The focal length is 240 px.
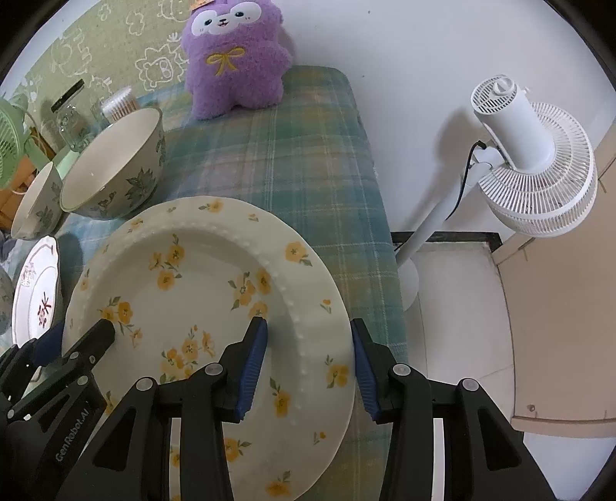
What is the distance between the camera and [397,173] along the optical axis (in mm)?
563

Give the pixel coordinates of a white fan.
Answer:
(539,162)

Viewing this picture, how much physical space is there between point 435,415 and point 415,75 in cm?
49.1

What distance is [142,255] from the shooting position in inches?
5.45

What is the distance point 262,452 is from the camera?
0.090m

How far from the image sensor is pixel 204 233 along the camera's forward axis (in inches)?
5.37

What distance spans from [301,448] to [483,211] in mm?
1001

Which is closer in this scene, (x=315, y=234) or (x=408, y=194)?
(x=315, y=234)

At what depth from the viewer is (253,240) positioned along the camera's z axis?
13.0 cm

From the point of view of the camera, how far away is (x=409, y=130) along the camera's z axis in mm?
429

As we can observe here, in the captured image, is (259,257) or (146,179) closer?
(259,257)

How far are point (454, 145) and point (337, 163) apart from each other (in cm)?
46.7

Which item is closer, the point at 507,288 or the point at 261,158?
the point at 261,158

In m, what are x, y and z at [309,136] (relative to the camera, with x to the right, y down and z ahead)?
(0.003, -0.128, 0.214)

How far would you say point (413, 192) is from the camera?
0.635 metres

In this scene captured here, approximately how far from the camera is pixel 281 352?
11.3cm

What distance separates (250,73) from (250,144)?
0.095 meters

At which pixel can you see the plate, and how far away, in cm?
(216, 308), 13.8 cm

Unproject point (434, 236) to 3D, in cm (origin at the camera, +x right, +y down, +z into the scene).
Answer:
(55.9, -12.0, 92.7)
